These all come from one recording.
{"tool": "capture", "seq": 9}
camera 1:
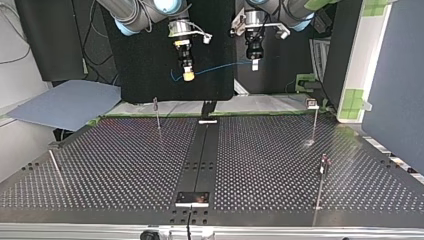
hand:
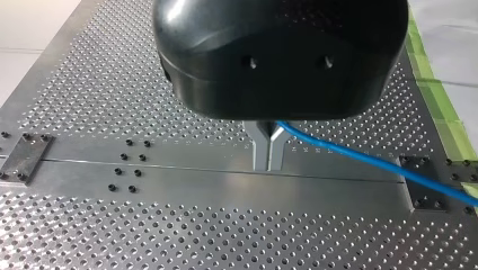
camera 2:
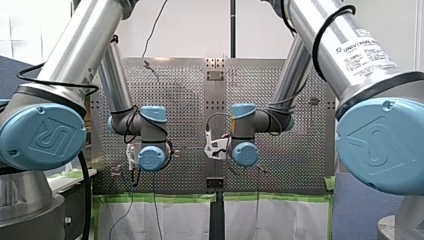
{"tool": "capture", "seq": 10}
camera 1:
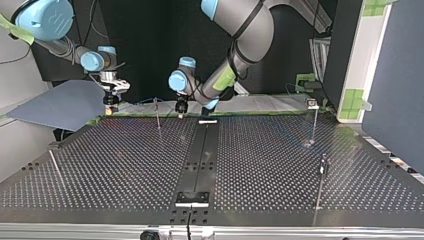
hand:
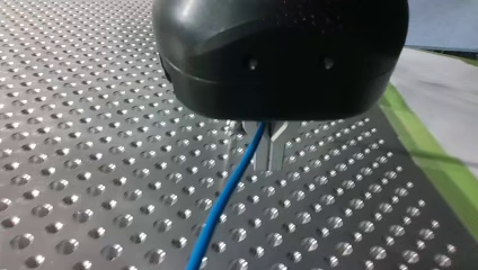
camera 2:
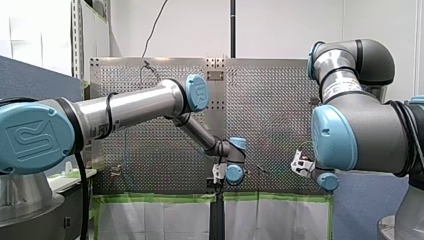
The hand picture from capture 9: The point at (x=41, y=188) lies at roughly 515 millimetres from the camera.
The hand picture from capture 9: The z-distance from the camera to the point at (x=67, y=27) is 801 millimetres.
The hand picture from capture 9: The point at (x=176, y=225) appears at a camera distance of 480 millimetres.
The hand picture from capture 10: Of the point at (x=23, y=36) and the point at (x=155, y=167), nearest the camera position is the point at (x=155, y=167).
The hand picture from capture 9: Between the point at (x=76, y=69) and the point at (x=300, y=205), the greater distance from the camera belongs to the point at (x=76, y=69).
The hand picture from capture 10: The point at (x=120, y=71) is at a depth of 324 millimetres.
